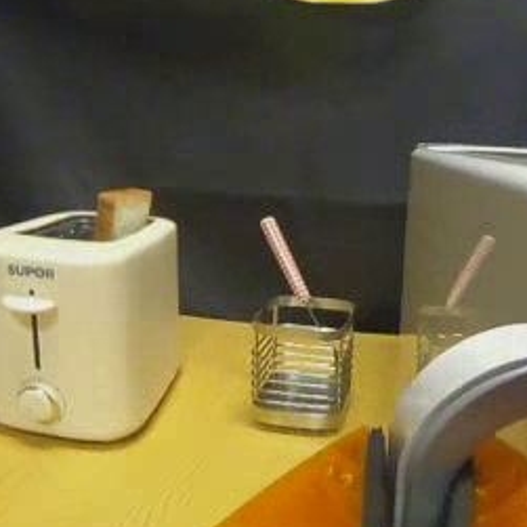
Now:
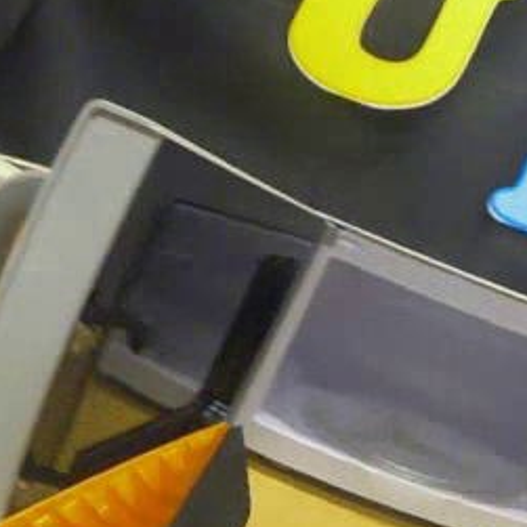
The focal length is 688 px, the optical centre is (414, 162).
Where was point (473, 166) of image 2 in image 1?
[504, 28]
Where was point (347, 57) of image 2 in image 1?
out of view
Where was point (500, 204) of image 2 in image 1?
out of view
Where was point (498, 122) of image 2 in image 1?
out of view
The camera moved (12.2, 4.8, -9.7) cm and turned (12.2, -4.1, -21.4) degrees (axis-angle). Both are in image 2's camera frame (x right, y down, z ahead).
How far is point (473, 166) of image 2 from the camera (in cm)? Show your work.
In image 1: (504, 28)
Lens distortion: too large to triangulate
Estimated depth ~ 89.4 cm
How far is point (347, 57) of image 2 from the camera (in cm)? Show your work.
In image 1: out of view, so can't triangulate
Estimated depth ~ 95.5 cm
